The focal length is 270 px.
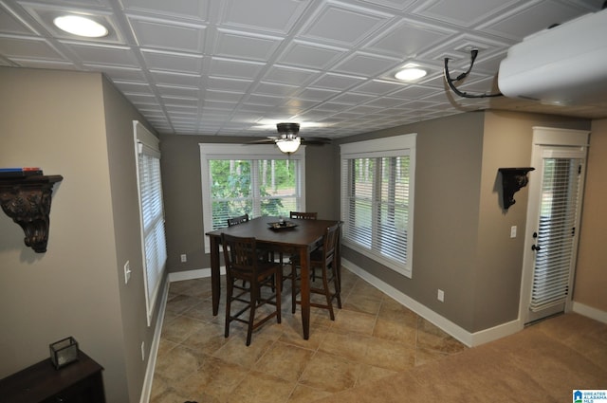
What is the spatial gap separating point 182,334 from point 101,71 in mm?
2690

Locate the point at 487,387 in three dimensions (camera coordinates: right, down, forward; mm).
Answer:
(1448, 1459, 2154)

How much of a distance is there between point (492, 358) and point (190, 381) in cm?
270

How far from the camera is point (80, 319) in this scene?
5.29 ft

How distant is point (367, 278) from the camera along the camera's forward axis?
4406 mm

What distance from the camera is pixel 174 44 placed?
115 centimetres

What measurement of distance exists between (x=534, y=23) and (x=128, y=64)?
177 centimetres

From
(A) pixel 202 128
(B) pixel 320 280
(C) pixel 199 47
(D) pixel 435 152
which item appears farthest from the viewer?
(B) pixel 320 280

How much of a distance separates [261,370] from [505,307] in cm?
260

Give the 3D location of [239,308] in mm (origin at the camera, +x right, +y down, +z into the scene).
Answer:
(-842, 1409, 3609)

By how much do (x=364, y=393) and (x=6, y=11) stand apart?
2.89m

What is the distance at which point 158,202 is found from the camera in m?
3.70

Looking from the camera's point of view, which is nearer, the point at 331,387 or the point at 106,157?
the point at 106,157

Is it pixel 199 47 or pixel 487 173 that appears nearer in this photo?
pixel 199 47

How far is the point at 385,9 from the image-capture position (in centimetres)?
92

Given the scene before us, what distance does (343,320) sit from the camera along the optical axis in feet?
10.8

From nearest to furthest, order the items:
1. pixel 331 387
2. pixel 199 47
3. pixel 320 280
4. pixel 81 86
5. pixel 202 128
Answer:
1. pixel 199 47
2. pixel 81 86
3. pixel 331 387
4. pixel 202 128
5. pixel 320 280

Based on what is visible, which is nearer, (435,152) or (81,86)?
(81,86)

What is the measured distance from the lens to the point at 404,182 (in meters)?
3.61

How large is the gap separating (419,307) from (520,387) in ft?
4.14

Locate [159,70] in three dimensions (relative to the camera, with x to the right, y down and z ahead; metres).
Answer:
(-0.77, -0.70, 1.46)

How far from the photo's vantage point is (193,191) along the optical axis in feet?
14.5

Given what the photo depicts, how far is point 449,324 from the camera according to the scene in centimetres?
300
